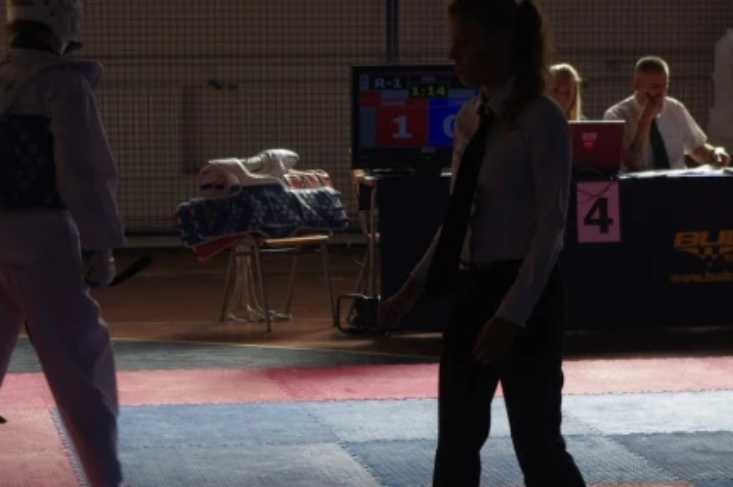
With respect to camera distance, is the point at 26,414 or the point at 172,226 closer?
the point at 26,414

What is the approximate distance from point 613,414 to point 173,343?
316 centimetres

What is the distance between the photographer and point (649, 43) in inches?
589

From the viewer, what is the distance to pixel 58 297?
489 cm

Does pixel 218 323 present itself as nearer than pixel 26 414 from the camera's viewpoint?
No

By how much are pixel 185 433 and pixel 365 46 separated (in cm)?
798

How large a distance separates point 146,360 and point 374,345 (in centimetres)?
134

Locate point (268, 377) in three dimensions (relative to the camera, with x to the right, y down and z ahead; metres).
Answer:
(-0.48, 0.65, 8.37)

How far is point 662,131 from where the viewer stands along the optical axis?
10590 mm

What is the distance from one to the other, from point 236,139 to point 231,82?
48cm

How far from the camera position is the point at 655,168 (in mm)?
10381

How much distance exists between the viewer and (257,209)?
389 inches

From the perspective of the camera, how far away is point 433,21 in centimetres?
1479

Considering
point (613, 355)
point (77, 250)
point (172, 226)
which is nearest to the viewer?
point (77, 250)

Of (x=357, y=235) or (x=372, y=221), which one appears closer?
(x=372, y=221)

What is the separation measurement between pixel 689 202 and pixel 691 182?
0.11 m

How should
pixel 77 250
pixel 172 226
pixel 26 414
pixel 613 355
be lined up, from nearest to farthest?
pixel 77 250, pixel 26 414, pixel 613 355, pixel 172 226

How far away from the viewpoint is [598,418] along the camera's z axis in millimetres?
7228

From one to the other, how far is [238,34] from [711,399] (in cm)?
749

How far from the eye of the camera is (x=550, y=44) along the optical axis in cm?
421

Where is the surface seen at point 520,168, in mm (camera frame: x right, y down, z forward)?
(363, -176, 4102)

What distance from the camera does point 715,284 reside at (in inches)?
385

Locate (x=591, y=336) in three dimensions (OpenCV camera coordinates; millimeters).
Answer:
(1278, 532, 9826)
